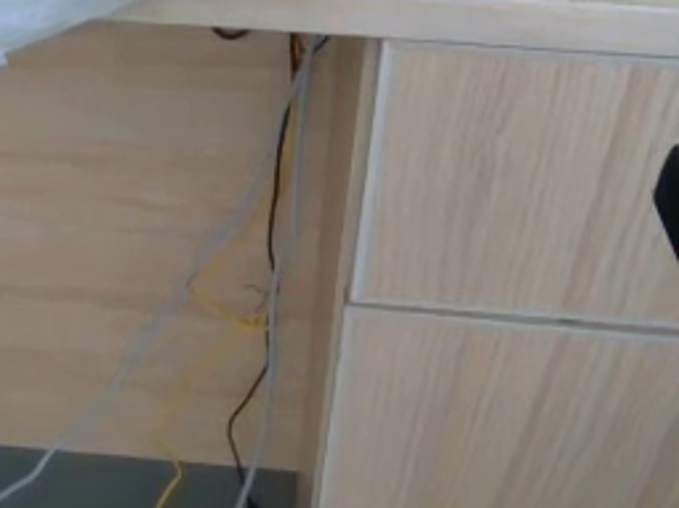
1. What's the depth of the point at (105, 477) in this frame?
116.8 centimeters
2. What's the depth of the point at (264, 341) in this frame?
104.4 centimeters
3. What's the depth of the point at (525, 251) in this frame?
38.5 centimeters
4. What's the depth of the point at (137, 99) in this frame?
84.5 centimeters
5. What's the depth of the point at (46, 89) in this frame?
84.1 centimeters
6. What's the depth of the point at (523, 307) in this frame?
41.1 centimeters
